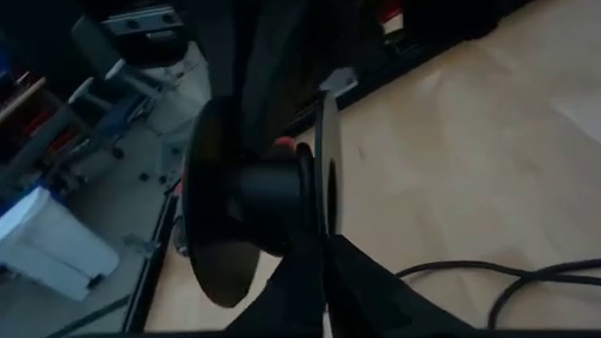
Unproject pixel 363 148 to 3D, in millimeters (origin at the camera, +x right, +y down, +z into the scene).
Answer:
(72, -23, 444)

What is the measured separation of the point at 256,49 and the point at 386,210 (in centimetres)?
25.0

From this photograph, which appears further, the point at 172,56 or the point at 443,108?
the point at 443,108

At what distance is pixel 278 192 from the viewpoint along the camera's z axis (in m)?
0.115

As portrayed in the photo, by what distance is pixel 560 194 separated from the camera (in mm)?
275

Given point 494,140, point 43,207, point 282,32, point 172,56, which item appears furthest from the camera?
point 43,207

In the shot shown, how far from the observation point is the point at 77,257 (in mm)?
2177

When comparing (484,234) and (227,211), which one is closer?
(227,211)

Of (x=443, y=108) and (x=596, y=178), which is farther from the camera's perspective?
(x=443, y=108)

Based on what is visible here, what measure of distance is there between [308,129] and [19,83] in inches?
169.22

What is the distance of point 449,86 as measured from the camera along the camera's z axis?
43.6 centimetres

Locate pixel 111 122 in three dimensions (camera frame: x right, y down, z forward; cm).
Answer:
(-133.9, -32.9, 273.5)

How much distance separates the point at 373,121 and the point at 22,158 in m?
3.521

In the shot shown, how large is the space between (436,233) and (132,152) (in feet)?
12.643

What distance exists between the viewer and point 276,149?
13.6cm

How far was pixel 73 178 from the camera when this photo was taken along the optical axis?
3.777m

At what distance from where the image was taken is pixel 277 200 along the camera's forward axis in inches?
4.52

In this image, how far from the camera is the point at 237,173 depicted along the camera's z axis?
0.397ft

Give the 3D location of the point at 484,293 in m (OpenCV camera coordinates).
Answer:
(0.123, 0.083, 0.256)

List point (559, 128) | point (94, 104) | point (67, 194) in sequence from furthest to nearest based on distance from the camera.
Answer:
point (67, 194)
point (94, 104)
point (559, 128)

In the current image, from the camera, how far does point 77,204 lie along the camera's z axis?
11.736 ft

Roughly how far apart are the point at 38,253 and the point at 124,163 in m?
1.671

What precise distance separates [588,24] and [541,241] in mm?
254
